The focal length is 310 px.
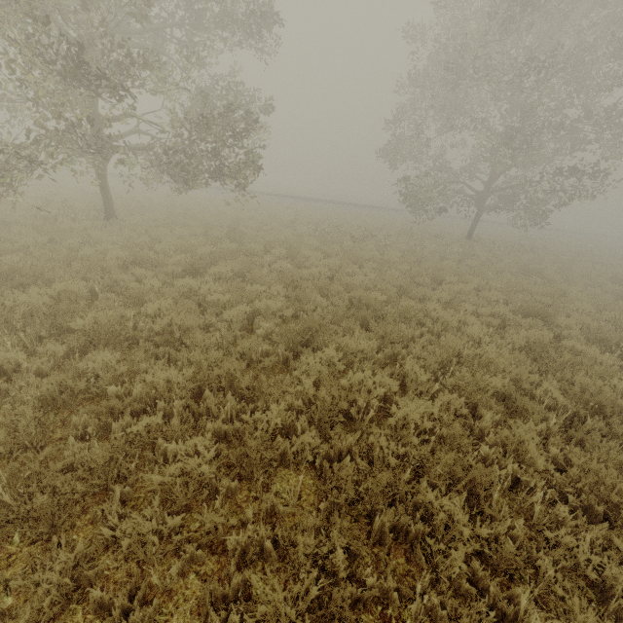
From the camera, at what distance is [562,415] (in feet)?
18.6

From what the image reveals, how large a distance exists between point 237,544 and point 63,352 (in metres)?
4.07

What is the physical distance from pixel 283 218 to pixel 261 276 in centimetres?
1148

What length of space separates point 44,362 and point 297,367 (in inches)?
152

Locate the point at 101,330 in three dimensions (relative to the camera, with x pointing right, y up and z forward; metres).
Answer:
(-3.59, -0.32, 5.33)

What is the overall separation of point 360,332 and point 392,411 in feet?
8.37

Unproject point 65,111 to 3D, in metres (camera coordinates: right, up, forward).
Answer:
(-6.12, 4.98, 7.75)

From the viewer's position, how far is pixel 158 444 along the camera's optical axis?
3.73 metres

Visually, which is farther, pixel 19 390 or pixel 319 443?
pixel 19 390

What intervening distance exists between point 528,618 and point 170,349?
5.30 metres

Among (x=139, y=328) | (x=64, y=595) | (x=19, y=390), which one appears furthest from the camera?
(x=139, y=328)

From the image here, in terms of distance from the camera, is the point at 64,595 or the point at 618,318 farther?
the point at 618,318

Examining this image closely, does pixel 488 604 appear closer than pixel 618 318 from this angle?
Yes

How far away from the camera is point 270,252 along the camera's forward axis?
40.8 ft

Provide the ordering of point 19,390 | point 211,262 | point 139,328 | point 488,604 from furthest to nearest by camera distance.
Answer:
1. point 211,262
2. point 139,328
3. point 19,390
4. point 488,604

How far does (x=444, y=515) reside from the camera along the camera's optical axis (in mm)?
3066

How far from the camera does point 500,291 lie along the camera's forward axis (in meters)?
11.2

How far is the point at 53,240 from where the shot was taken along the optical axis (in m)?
10.0

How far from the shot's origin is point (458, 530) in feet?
10.1

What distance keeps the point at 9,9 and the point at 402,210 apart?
34.0m

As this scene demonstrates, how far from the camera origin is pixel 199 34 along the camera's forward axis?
11.5 metres

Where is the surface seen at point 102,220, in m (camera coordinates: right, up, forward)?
(-9.02, 3.93, 13.46)

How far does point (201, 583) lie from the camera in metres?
2.74
